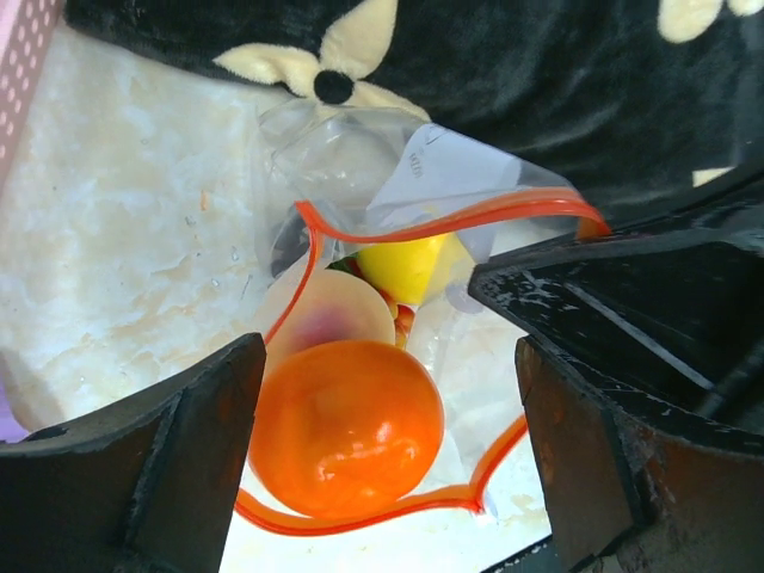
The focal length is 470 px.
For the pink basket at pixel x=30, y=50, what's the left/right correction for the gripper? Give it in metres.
0.218 metres to the left, roughly.
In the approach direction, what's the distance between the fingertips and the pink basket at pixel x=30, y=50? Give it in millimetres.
203 millimetres ahead.
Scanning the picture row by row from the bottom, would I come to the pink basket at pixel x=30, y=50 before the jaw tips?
No.
